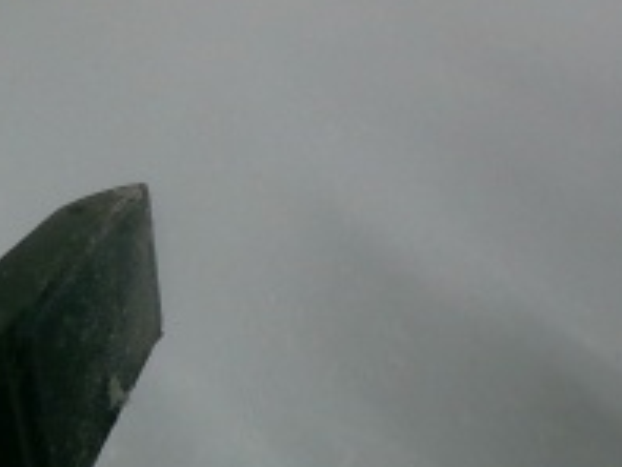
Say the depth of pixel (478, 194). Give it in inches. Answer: around 5.8 inches
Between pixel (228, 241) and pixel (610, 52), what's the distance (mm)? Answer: around 102 millimeters
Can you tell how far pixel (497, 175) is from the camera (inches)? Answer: around 5.9 inches
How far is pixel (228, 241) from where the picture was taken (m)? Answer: around 0.155 meters
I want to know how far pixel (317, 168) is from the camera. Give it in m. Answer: around 0.159 meters
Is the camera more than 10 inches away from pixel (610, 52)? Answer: nope
